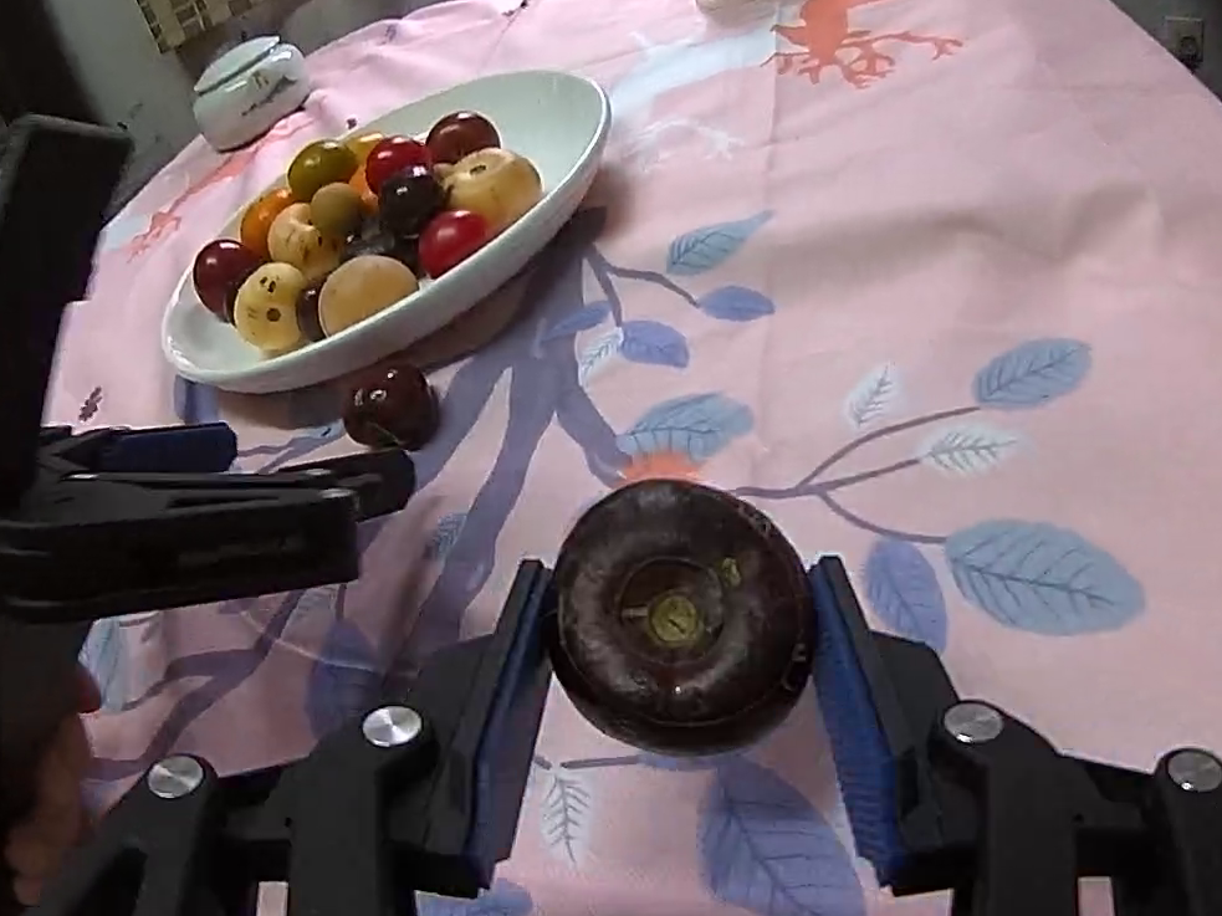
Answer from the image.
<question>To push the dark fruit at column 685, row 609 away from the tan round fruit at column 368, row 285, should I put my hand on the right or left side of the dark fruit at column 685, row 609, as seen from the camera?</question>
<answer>left</answer>
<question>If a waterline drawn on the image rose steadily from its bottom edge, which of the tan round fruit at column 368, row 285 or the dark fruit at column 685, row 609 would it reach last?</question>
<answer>the tan round fruit</answer>
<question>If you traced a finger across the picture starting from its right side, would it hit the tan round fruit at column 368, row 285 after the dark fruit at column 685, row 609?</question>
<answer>yes</answer>
